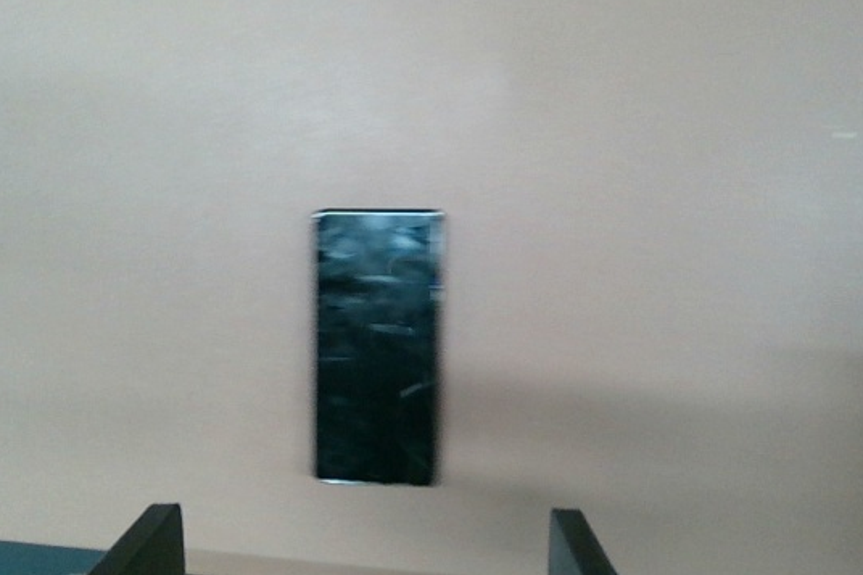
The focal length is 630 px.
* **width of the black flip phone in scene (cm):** 7.0
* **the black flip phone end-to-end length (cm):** 15.9
